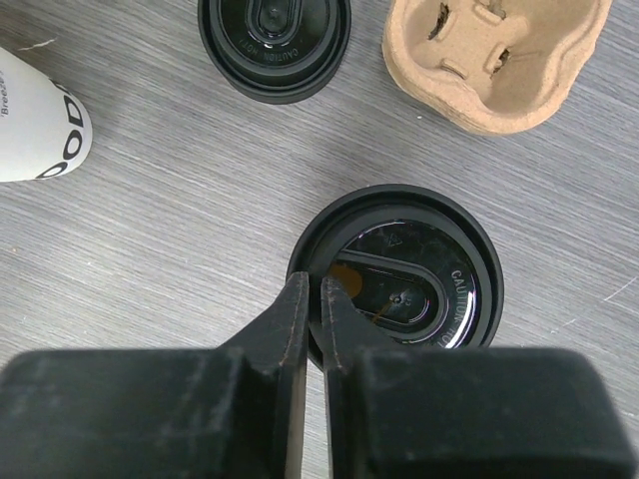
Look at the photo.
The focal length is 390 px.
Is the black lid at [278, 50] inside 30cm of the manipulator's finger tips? yes
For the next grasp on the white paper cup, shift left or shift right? left
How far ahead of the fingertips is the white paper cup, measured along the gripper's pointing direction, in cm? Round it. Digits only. 10
